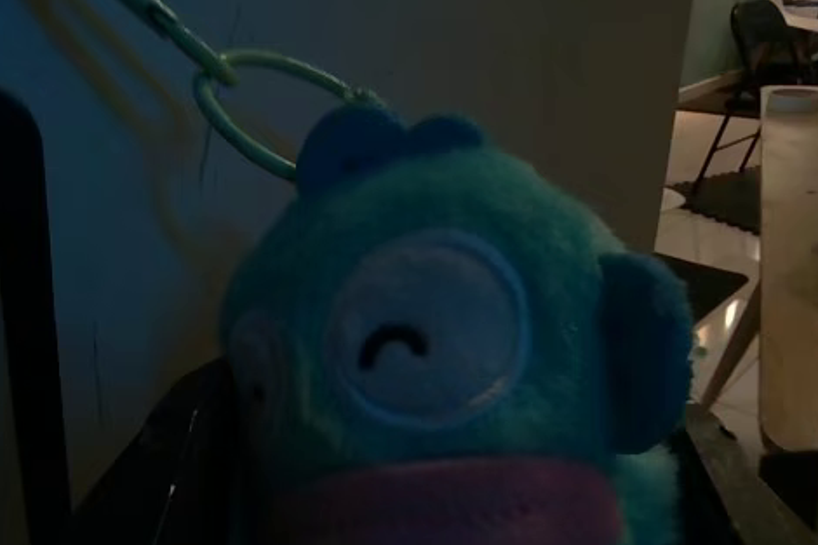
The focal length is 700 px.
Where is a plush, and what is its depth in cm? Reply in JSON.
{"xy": [444, 451], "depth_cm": 7.2}
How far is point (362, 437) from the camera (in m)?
0.075
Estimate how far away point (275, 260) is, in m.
0.088
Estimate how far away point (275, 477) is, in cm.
8.0
